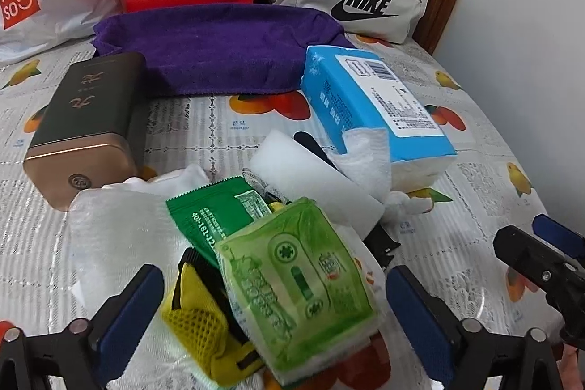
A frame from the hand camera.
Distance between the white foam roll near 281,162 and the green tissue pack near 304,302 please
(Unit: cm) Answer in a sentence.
Taking depth into account, the white foam roll near 281,162 and the green tissue pack near 304,302 are 7.7 centimetres apart.
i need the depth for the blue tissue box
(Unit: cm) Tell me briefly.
The depth of the blue tissue box is 21.2 centimetres.
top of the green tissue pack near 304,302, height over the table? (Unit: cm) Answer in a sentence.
The top of the green tissue pack near 304,302 is 6.5 centimetres above the table.
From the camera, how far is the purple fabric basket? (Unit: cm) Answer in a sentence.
In camera coordinates, the purple fabric basket has a depth of 32.1 centimetres.
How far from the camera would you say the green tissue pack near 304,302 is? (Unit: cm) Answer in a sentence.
The distance between the lens and the green tissue pack near 304,302 is 10.8 centimetres.
